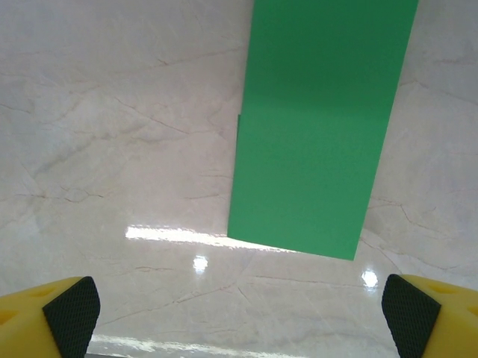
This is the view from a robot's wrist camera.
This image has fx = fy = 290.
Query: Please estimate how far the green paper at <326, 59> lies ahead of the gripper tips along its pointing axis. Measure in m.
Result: 0.141
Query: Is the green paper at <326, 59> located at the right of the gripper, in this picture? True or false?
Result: True
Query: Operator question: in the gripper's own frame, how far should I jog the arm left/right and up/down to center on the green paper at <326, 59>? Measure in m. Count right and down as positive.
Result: (0.058, -0.059)
